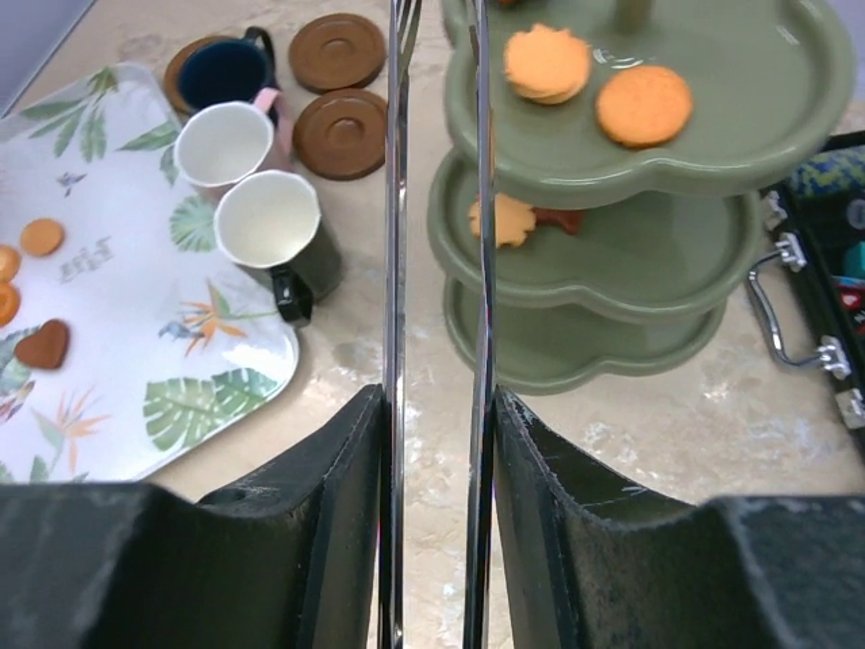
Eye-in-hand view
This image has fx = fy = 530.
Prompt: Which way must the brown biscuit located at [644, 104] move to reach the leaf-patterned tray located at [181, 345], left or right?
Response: Left.

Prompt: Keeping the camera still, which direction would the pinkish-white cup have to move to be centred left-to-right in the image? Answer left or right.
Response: Right.

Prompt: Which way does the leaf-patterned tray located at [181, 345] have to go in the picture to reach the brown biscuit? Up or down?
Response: Up.

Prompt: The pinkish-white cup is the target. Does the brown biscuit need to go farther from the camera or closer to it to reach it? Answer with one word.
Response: Farther.

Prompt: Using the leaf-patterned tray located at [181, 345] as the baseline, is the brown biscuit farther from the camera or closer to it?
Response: Closer.

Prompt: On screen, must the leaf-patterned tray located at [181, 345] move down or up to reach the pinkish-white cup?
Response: Up.

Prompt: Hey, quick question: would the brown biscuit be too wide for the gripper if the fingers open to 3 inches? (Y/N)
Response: N.

